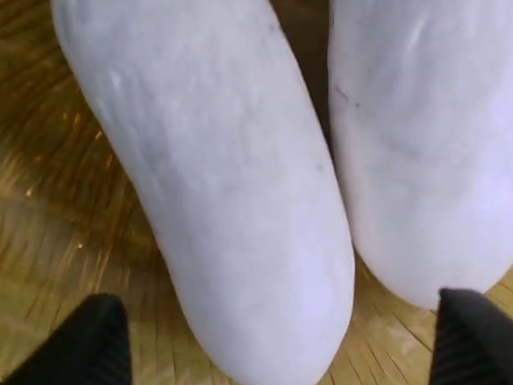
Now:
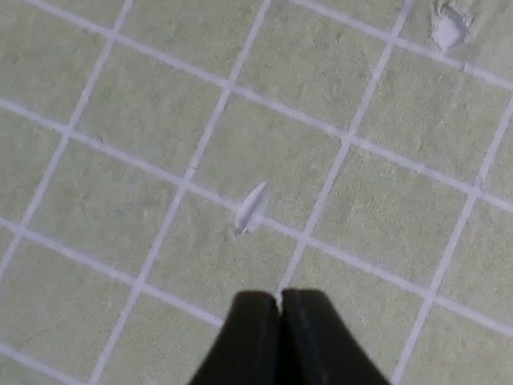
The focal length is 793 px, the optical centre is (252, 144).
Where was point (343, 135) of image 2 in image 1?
out of view
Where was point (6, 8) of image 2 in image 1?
out of view
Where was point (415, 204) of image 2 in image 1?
out of view
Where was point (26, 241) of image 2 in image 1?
out of view
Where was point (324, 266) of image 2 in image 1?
out of view
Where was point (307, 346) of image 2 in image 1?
on the gripper
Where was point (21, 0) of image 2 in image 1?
out of view
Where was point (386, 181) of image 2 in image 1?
out of view
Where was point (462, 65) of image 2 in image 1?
out of view
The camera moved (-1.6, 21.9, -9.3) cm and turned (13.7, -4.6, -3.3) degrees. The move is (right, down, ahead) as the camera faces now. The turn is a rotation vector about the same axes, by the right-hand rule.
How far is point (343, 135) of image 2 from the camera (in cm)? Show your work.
Match in image 1: out of view, so can't triangulate
Estimated depth ≈ 29.6 cm
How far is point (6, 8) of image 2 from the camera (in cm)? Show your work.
Match in image 1: out of view, so can't triangulate
Estimated depth ≈ 31.0 cm
